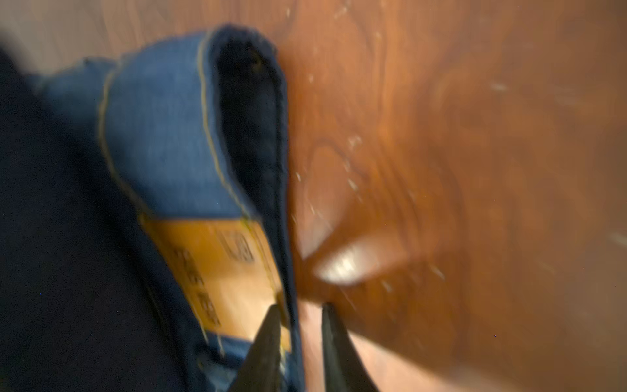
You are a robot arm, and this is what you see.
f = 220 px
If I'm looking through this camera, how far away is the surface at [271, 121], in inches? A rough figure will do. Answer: 3 inches
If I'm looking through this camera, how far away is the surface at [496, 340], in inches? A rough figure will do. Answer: 3 inches
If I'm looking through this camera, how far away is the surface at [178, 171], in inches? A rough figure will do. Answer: 3 inches
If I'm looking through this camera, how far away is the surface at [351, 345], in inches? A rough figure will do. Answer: 3 inches
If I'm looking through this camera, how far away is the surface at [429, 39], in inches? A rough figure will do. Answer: 2 inches
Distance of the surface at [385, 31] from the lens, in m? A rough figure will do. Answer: 0.06 meters
